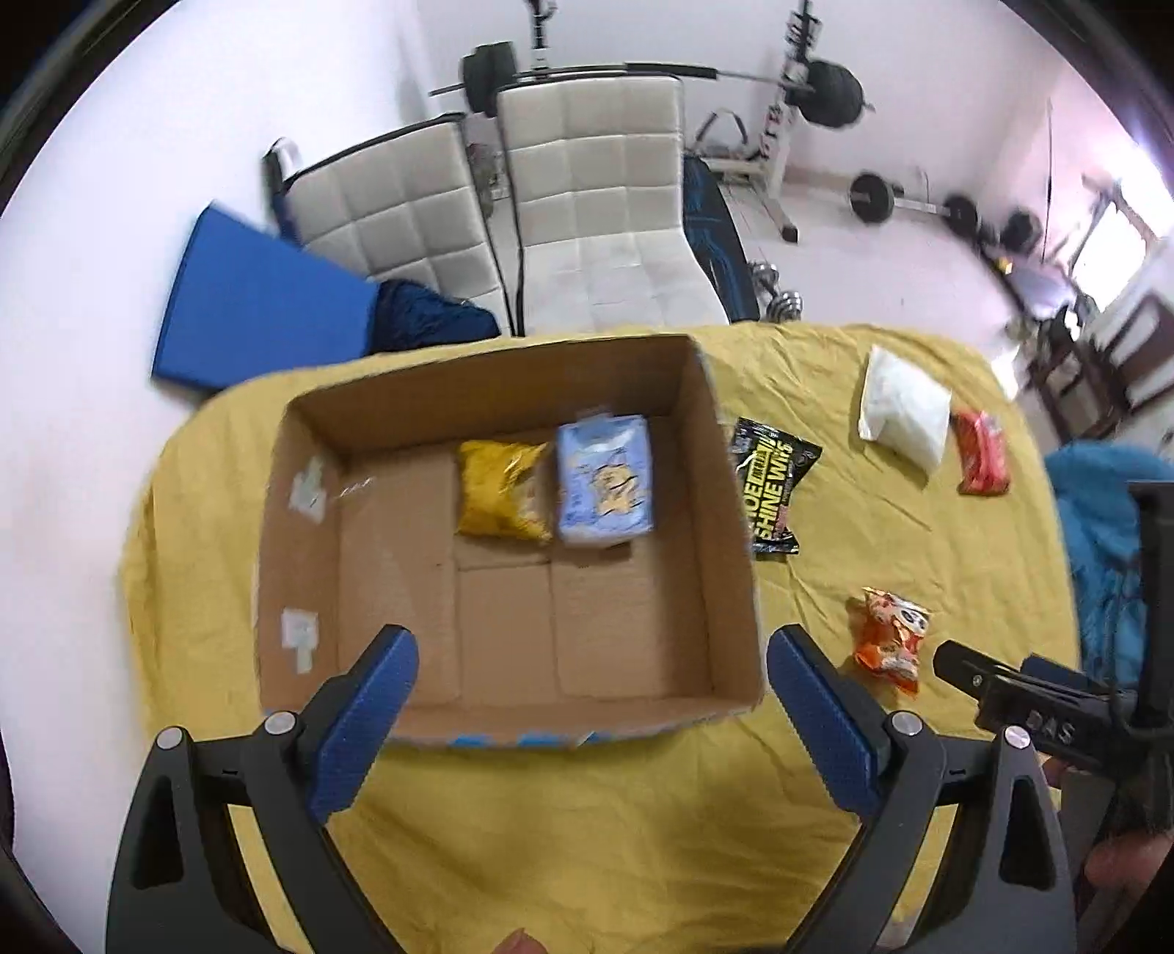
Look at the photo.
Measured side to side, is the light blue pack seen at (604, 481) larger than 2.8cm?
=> Yes
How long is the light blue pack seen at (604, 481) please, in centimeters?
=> 10.0cm
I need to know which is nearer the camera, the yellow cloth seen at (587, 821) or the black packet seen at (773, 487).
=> The yellow cloth
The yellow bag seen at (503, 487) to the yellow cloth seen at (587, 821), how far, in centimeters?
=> 26.8cm
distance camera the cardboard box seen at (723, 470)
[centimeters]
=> 26.4cm
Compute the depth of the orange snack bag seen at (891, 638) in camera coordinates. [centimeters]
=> 28.8cm
